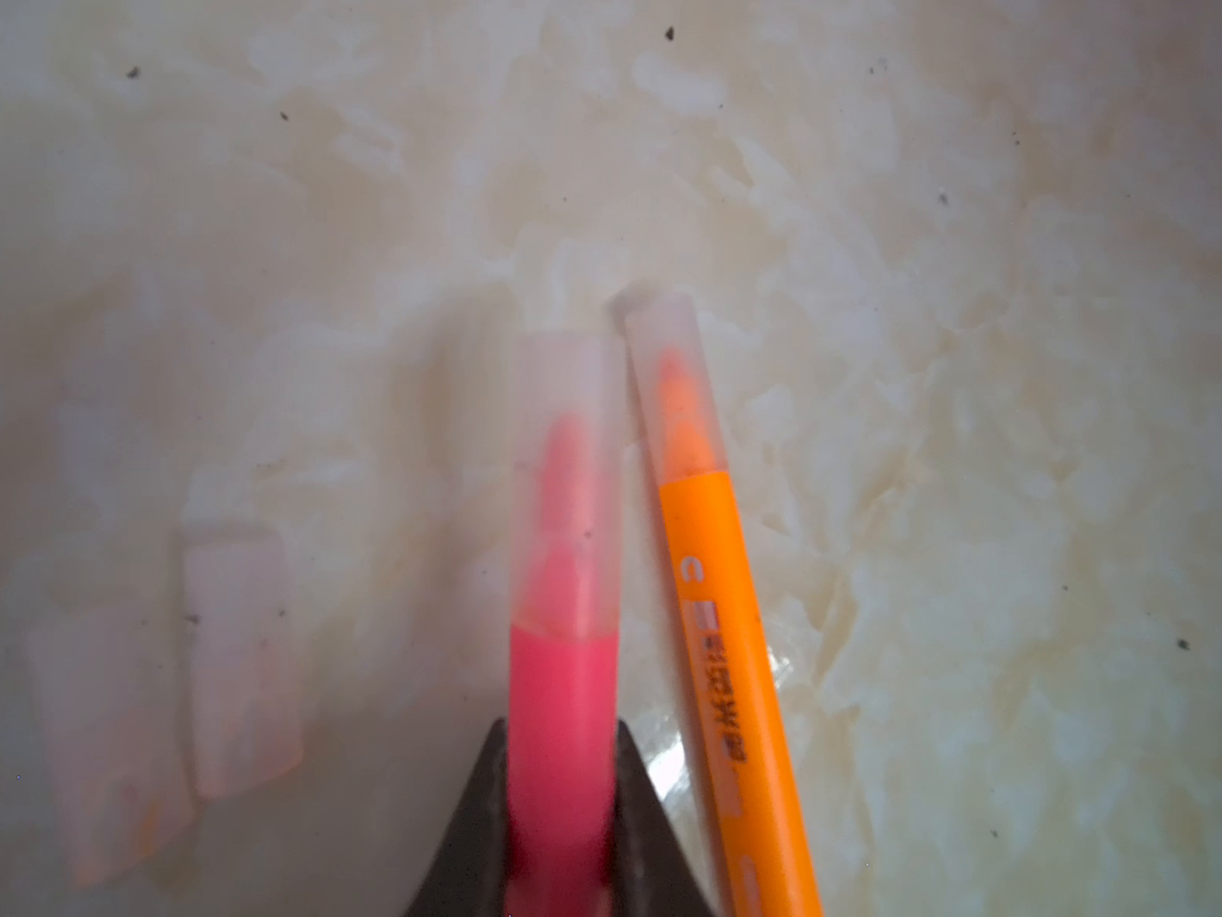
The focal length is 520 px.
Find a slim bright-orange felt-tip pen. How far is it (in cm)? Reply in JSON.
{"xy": [763, 837], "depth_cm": 9.4}
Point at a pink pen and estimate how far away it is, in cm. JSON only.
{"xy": [562, 705], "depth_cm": 6.5}
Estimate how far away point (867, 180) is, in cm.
14.2
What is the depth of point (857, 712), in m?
0.115
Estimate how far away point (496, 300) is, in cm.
11.5
